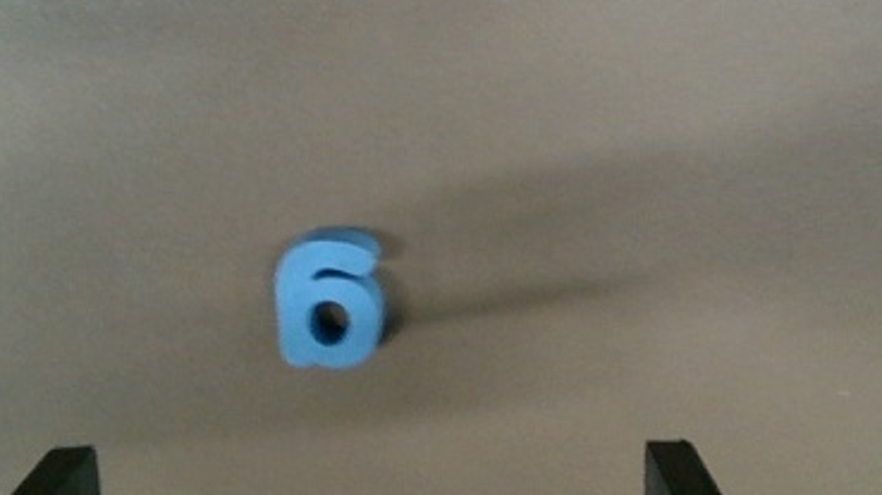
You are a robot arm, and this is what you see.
Quick check: width of the small blue letter @ (331, 314)?
(A) 1.0 inches (B) 1.6 inches
Answer: (A) 1.0 inches
Give the depth of the small blue letter @ (331, 314) relative to the camera.
(A) 8.7 inches (B) 18.1 inches (C) 37.6 inches
Answer: (A) 8.7 inches
